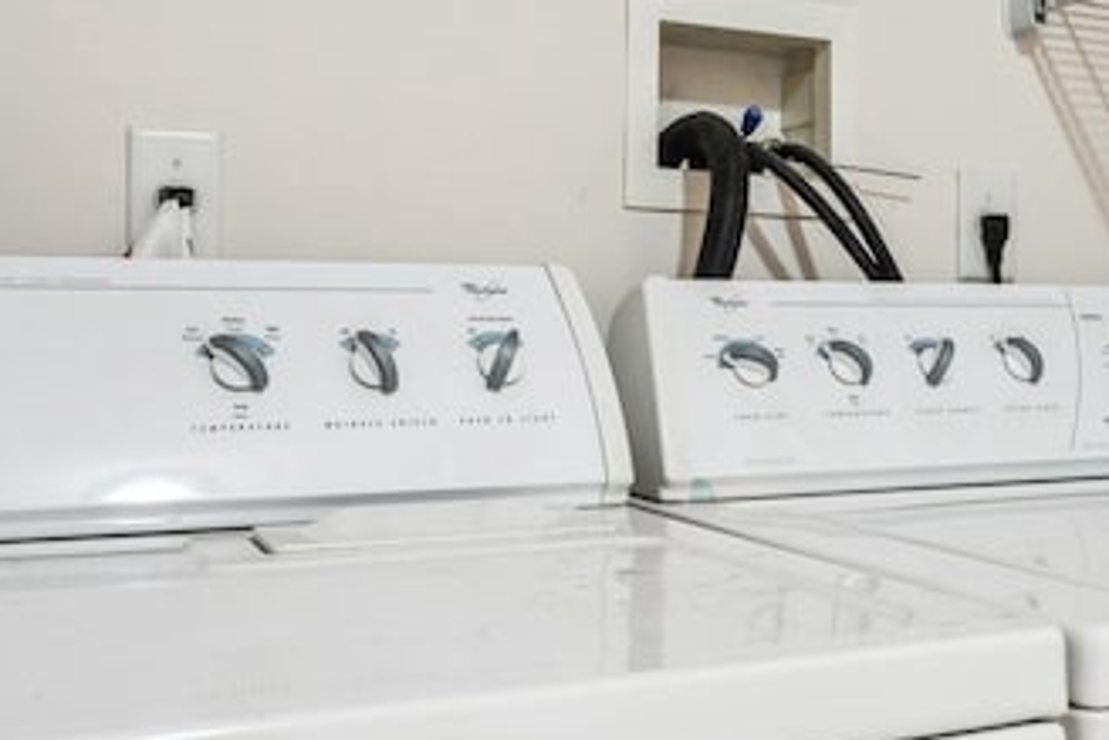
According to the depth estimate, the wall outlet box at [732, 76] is 5.3 ft from the camera.
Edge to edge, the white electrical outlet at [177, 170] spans 0.3 ft.
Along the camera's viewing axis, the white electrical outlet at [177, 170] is 4.4 ft out.
